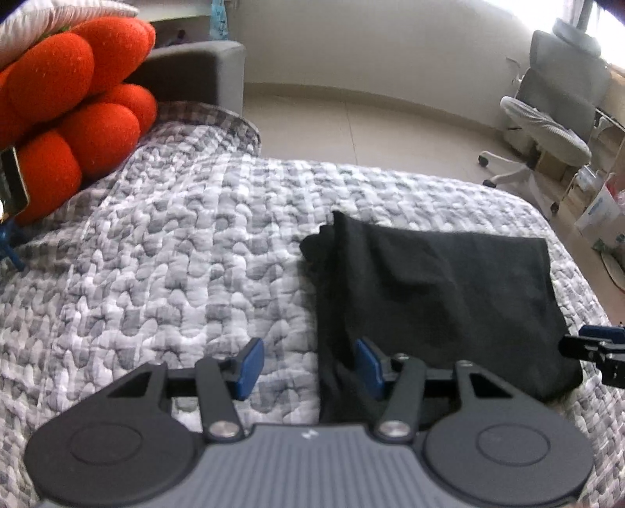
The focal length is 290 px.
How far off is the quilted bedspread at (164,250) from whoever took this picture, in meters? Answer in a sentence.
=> The quilted bedspread at (164,250) is at a depth of 0.23 m.
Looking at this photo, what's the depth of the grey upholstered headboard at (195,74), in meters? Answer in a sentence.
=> The range from the camera to the grey upholstered headboard at (195,74) is 0.40 m.
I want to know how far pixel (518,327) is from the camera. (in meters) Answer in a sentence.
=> The estimated depth of pixel (518,327) from the camera is 0.18 m.
